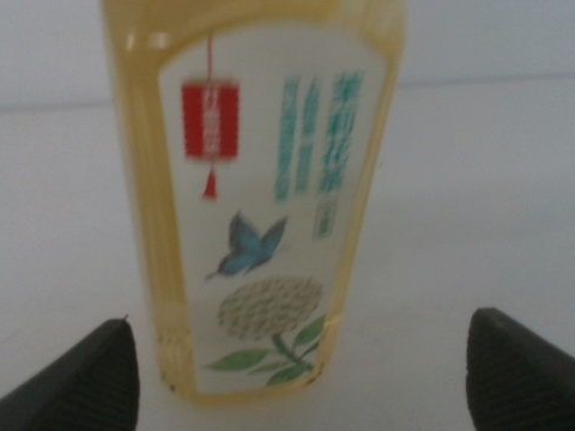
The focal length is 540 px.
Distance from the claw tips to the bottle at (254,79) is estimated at 2.4 inches.
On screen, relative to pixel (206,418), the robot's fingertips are higher.
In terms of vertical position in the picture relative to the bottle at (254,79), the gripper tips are further down.
